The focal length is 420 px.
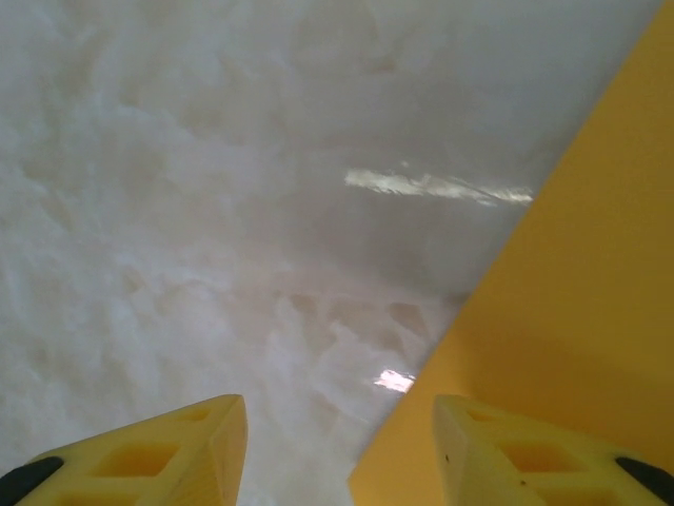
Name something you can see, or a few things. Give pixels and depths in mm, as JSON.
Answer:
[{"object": "table", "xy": [190, 211], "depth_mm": 162}]

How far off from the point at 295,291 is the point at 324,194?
0.035 m

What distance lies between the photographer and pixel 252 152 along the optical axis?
0.141m

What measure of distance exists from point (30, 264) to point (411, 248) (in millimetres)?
232

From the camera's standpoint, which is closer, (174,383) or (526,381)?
(526,381)

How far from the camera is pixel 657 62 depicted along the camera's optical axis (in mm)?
83

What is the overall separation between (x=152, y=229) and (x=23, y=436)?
22.5 cm

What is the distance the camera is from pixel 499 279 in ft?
0.350

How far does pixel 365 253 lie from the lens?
0.413 ft

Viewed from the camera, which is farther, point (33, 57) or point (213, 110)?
point (33, 57)

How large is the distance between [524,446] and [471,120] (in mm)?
75

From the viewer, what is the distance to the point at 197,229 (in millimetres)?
161

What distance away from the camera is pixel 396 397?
13.0 centimetres

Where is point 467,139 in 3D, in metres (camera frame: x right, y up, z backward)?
(0.033, 0.030, -0.105)

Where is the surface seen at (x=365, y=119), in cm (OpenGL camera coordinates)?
(0.8, 3.9, -11.8)

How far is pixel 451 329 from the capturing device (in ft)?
0.383

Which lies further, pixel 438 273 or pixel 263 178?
pixel 263 178

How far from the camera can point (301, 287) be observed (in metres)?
0.141
